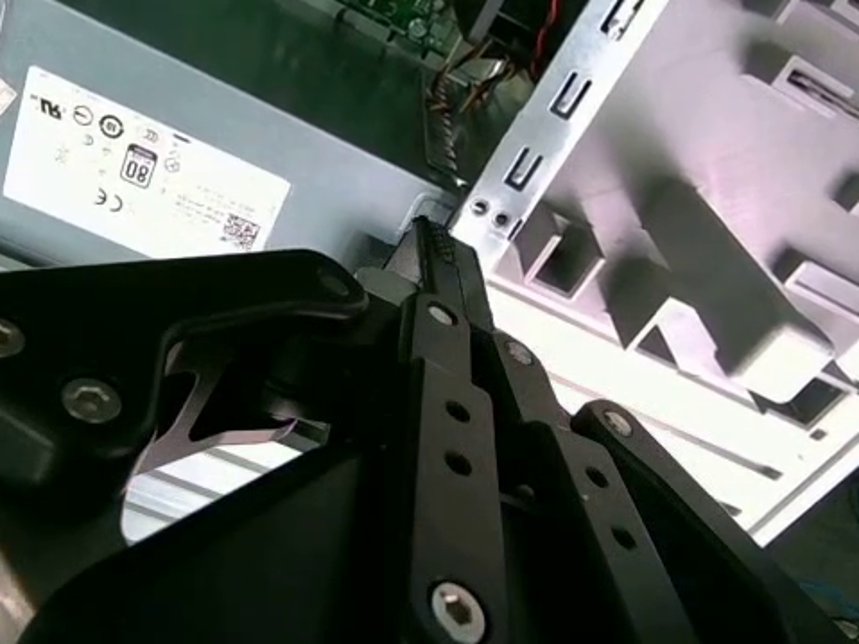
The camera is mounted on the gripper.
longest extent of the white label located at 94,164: 77mm
